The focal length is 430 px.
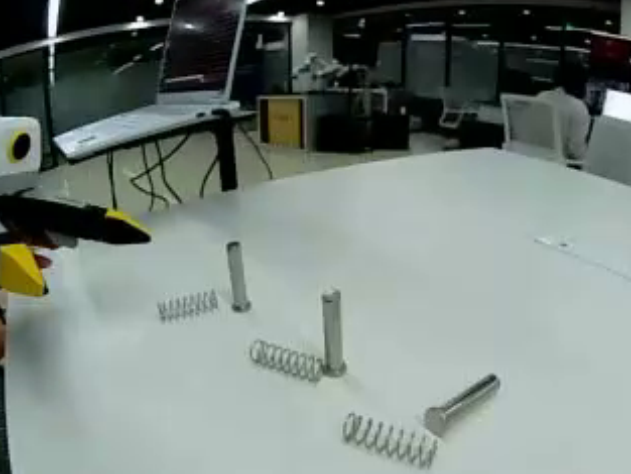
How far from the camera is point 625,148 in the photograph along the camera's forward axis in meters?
0.973

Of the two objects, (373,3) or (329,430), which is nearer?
(329,430)

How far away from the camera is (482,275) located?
1.311 feet

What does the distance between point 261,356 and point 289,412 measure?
0.191 ft

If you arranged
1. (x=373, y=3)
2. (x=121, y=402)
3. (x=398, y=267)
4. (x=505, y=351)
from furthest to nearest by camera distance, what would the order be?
(x=373, y=3) > (x=398, y=267) > (x=505, y=351) > (x=121, y=402)

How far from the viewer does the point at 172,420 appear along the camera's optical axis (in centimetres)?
23.4

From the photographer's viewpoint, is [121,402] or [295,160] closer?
[121,402]

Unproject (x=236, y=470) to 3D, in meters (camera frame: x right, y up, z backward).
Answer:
(-0.044, -0.121, -0.197)

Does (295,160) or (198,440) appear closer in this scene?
(198,440)

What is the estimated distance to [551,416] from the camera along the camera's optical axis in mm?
217

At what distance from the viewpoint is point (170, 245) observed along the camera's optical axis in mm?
513

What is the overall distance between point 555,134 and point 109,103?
5505mm

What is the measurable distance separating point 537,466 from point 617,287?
285 mm

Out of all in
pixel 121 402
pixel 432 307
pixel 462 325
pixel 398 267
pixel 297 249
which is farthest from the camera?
pixel 297 249

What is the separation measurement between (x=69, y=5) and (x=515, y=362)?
6.617 metres

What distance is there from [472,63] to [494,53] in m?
0.341

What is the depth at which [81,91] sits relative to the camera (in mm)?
5223

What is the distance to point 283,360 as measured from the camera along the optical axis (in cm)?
28.1

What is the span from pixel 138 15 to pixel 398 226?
6337 mm

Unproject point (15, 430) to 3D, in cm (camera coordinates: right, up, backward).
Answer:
(-21.3, -12.0, -21.9)

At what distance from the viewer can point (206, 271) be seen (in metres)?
0.435

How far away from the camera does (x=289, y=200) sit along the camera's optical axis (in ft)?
2.172

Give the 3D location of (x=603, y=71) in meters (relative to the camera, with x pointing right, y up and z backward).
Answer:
(2.182, 1.430, -2.628)
